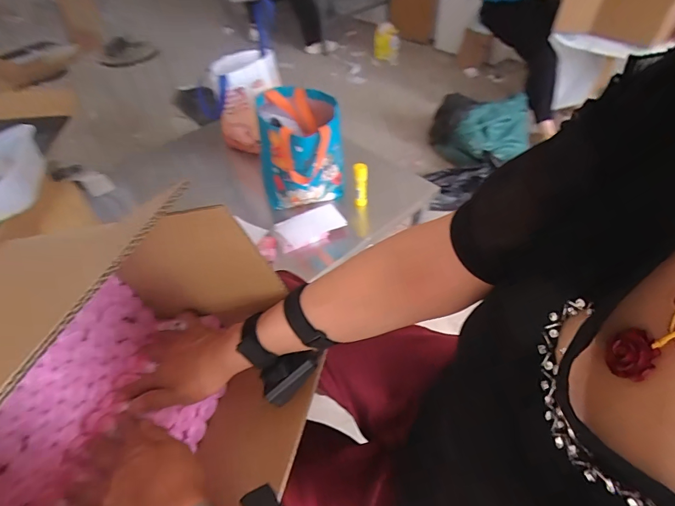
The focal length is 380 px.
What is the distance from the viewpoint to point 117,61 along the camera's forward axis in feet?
7.40

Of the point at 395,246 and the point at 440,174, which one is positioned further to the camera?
the point at 440,174

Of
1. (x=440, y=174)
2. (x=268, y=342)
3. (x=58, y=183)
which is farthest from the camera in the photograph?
(x=440, y=174)

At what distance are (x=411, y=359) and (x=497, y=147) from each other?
1580 millimetres

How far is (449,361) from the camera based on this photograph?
20.02 inches

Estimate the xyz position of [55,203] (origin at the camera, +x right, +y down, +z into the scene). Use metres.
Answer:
(-0.798, -0.139, 1.079)

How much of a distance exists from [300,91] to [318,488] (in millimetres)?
859

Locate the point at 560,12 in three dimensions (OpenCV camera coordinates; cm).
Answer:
(96.1, -103.9, 164.9)

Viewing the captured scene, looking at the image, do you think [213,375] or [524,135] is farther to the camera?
[524,135]

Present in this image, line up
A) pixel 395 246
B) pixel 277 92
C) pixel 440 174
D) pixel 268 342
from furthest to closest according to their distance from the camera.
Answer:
pixel 440 174, pixel 277 92, pixel 268 342, pixel 395 246

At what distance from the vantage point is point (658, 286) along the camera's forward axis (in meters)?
0.17

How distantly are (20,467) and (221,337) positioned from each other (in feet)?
0.85

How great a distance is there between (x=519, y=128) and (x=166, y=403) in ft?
6.23

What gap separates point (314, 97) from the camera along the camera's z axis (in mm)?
982

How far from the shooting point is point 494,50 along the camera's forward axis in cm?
246.6

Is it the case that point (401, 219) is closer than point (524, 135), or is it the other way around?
point (401, 219)

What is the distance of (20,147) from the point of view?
0.90m

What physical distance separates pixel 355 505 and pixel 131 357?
35.7 centimetres

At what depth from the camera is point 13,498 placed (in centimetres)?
41.6

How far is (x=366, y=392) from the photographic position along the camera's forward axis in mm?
547

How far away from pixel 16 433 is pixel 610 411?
558 millimetres

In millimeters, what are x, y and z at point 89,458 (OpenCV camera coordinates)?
(-281, 233, 433)

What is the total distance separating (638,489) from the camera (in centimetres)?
14.4
